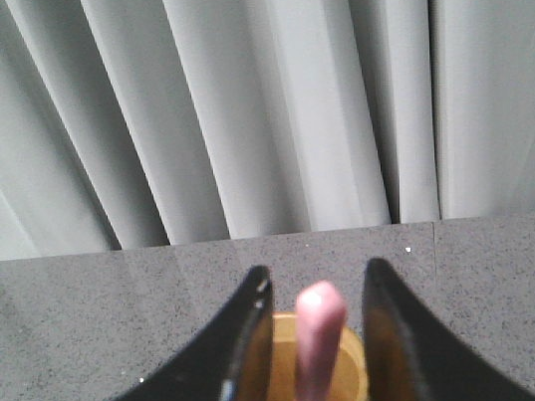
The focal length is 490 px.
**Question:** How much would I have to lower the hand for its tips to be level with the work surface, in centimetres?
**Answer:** 19.0 centimetres

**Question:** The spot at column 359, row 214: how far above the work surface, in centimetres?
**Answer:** 1.5 centimetres

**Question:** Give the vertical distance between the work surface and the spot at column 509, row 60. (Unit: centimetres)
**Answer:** 15.0 centimetres

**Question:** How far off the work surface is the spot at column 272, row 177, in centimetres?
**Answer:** 5.7 centimetres

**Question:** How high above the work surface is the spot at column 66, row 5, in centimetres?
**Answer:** 28.5 centimetres

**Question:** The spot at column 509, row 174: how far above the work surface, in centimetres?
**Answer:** 3.4 centimetres

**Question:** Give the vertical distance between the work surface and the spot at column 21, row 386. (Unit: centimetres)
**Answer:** 0.0 centimetres

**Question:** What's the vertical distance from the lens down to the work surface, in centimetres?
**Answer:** 26.0 centimetres

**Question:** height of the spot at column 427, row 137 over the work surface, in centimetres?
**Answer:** 9.1 centimetres

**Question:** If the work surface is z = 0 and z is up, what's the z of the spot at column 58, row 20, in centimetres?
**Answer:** 27.2 centimetres

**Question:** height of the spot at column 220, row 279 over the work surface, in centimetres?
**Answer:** 0.0 centimetres

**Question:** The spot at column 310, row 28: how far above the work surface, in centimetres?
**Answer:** 21.7 centimetres

